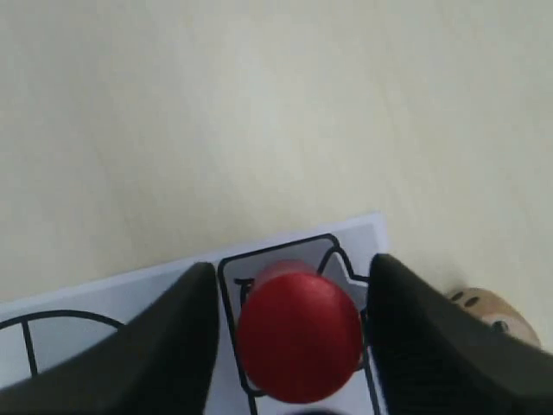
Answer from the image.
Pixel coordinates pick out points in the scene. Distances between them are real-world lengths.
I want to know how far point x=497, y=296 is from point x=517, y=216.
approx. 0.043 m

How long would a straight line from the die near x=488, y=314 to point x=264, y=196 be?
approx. 0.089 m

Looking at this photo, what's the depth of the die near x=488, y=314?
approx. 0.142 m

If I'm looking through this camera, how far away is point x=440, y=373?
approx. 0.071 m

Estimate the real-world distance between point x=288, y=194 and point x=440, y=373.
approx. 0.108 m

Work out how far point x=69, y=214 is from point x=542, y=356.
approx. 0.162 m

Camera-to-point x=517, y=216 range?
approx. 0.174 m

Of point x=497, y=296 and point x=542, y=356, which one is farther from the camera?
point x=497, y=296

